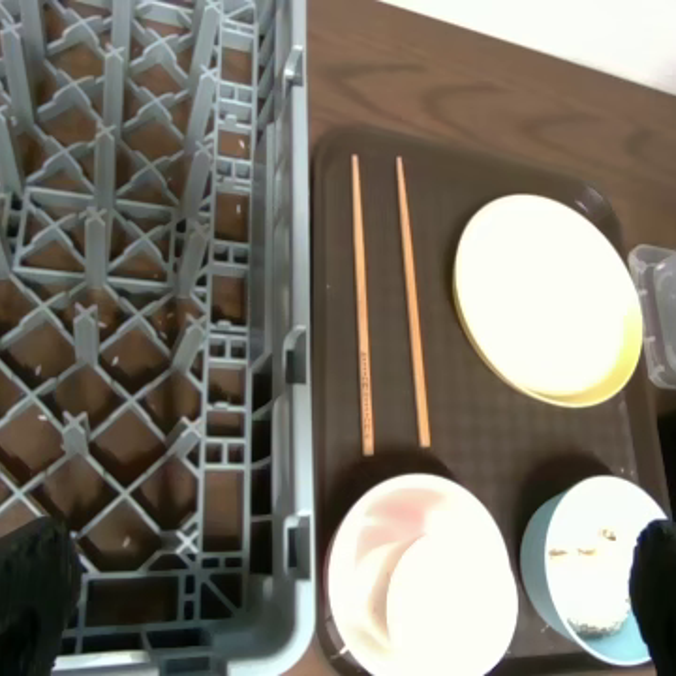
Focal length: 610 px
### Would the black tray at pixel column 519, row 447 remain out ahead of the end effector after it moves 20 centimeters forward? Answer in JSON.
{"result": true}

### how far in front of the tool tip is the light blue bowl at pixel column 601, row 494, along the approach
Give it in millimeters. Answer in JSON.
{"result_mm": 281}

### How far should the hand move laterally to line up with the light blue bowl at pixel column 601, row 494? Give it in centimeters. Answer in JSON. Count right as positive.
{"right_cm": 18.8}

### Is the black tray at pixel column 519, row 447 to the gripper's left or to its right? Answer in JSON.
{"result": "right"}

